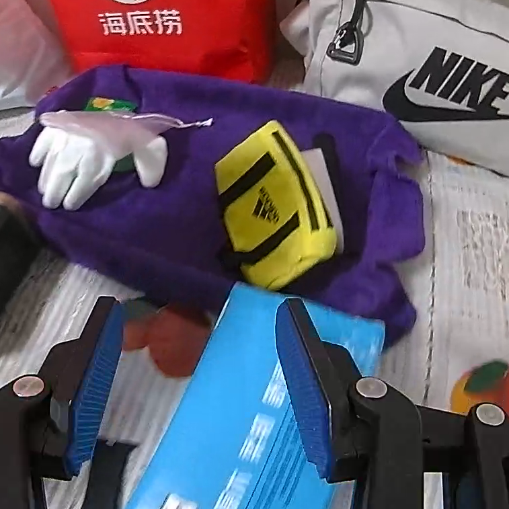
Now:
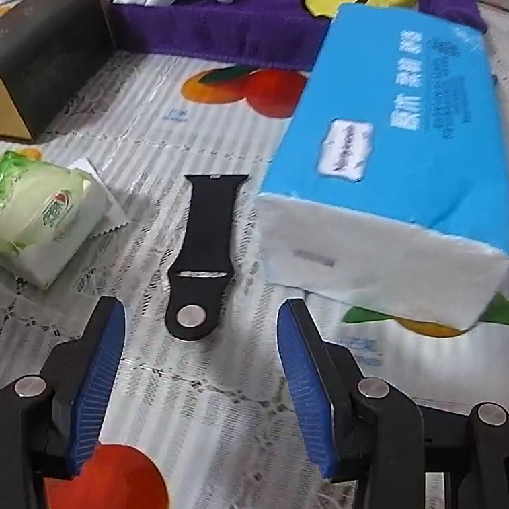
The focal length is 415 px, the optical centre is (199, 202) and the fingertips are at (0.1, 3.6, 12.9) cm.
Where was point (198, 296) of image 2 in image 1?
out of view
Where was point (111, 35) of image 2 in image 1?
[34, 239]
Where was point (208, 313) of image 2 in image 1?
out of view
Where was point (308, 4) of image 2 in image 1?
[226, 219]
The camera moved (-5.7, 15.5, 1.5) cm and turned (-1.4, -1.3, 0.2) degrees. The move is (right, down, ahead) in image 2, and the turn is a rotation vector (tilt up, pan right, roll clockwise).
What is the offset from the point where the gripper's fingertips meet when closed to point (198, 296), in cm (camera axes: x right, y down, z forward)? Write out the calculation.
Match in image 1: out of view, so can't triangulate
Depth: about 16.1 cm
Right of the camera = (x - centre x) * depth / focal length = (198 - 199) * 16.1 / 415 = 0.0 cm
Down from the camera = (y - centre y) * depth / focal length = (296 - 202) * 16.1 / 415 = 3.6 cm
From the fingertips = (right, down, depth) - fingertips = (0.0, 3.6, 16.1) - (0.1, 3.6, 12.9) = (-0.1, 0.0, 3.2) cm
Between the fingers? no
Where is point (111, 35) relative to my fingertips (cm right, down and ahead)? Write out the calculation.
Match in image 1: (34, 239)
Lens distortion: too large to triangulate
Depth: about 30.1 cm
Right of the camera: about -6.9 cm
Down from the camera: about -13.1 cm
From the fingertips = (right, down, depth) - fingertips = (-6.9, -13.1, 30.1) - (0.1, 3.6, 12.9) = (-7.0, -16.7, 17.2) cm
Between the fingers? no
